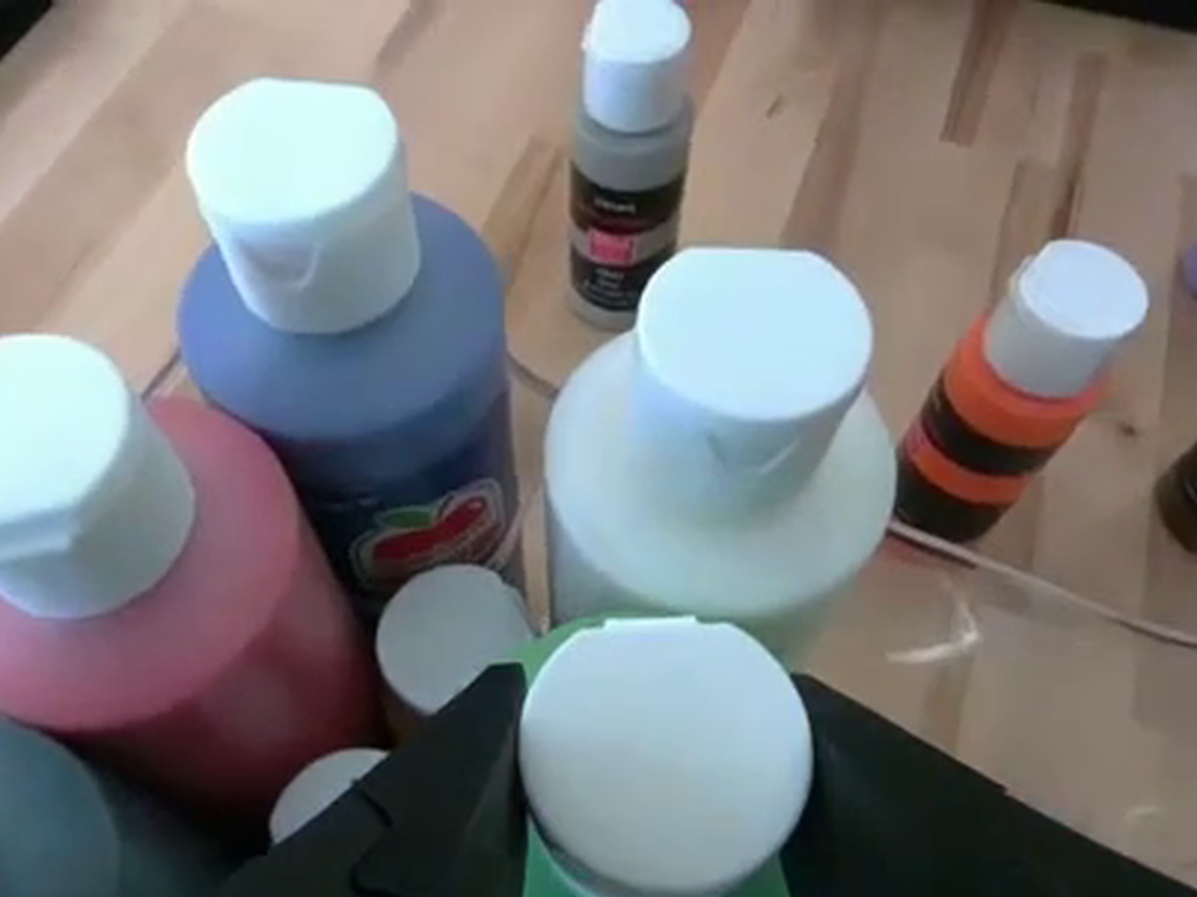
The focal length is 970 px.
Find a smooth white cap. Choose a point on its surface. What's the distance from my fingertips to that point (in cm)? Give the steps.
Where the fingertips would meet: at (650, 711), depth ≈ 11.0 cm
Smooth white cap: at (1070, 310), depth ≈ 19.6 cm
Forward = object depth − fingertip depth = 19.6 − 11.0 = 8.6 cm
Right of the fingertips ≈ 9.4 cm
Down from the fingertips ≈ -6.7 cm
Distance = √(forward² + right² + down²) = √(8.6² + 9.4² + (-6.7)²) = 14.4 cm
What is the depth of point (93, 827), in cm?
11.3
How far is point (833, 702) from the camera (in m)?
0.10
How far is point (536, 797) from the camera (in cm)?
8.7
